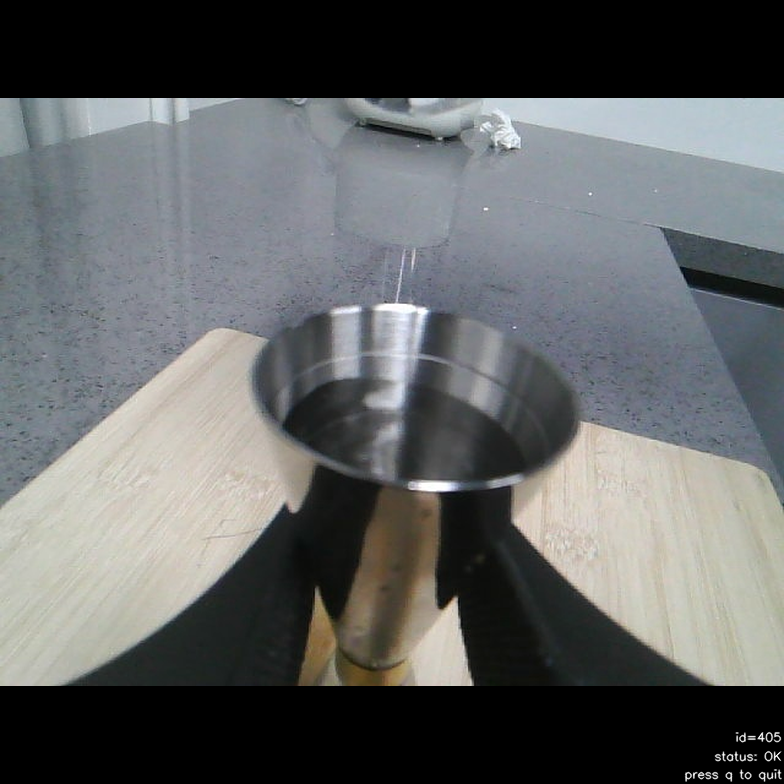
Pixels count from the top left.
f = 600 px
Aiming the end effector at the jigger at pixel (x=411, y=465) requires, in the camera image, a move up.
